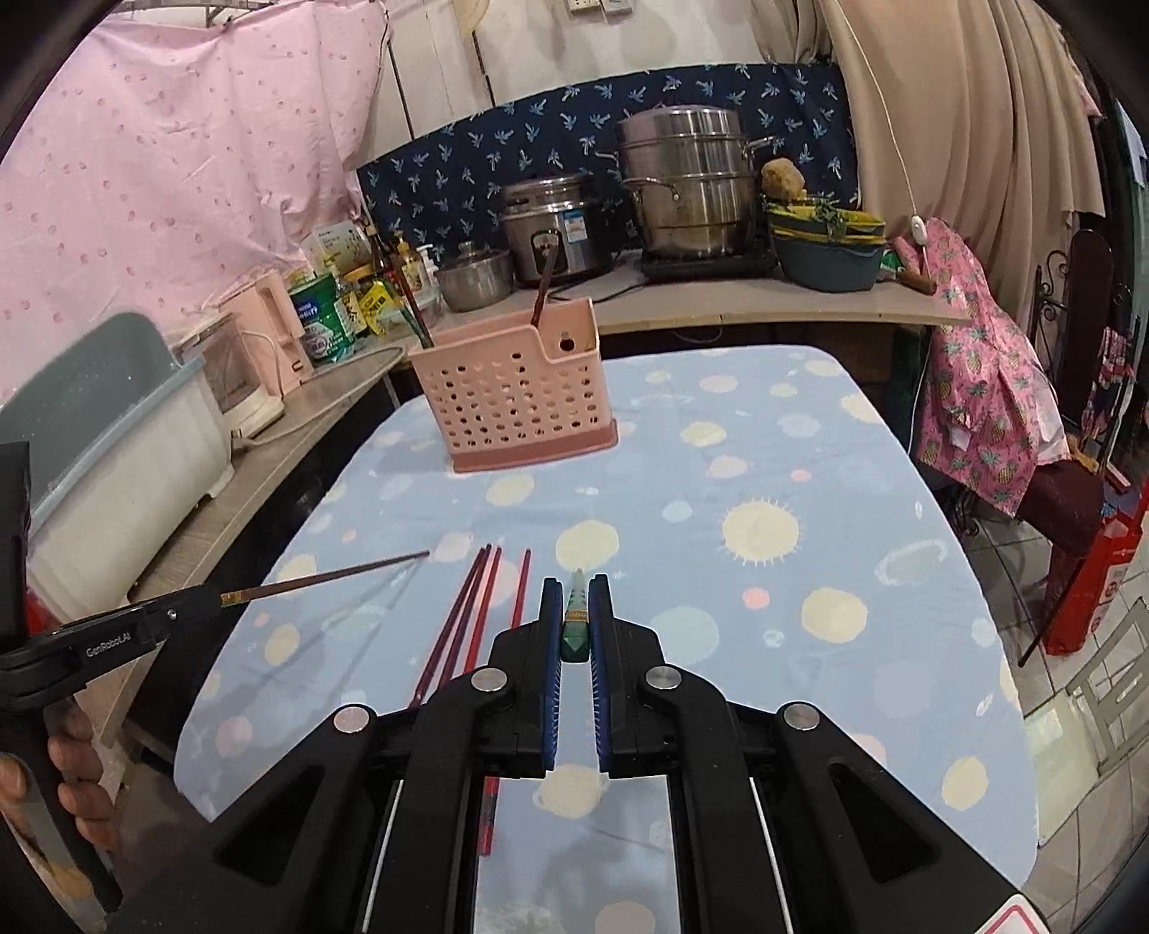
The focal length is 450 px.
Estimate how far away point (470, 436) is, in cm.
45.9
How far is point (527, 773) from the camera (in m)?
0.06
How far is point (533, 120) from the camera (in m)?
0.90
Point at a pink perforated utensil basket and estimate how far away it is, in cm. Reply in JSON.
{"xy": [516, 394], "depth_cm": 42.5}
